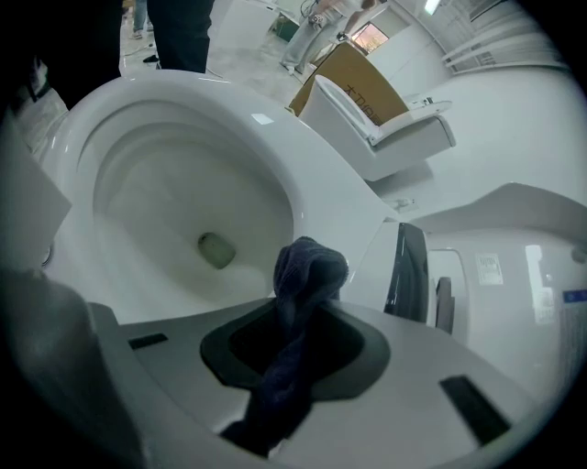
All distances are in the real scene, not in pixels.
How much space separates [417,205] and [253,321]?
60.3 cm

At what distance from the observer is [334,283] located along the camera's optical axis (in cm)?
9.4

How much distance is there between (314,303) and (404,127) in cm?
66.4

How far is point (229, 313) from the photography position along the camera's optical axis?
7.0 cm

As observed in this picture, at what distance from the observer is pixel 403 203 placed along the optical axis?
0.48m

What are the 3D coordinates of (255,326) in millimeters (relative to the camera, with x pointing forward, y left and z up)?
(69, 24, -56)

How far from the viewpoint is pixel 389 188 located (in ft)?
2.02

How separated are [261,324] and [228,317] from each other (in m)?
0.02

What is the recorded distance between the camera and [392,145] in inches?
17.50

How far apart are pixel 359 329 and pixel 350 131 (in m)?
0.66

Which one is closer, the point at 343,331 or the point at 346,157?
the point at 343,331

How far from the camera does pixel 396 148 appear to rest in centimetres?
44.5

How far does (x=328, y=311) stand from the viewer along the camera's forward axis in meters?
0.08

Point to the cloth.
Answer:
(310, 267)

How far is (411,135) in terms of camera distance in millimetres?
377

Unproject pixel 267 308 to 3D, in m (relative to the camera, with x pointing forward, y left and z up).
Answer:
(0.084, 0.019, -0.052)
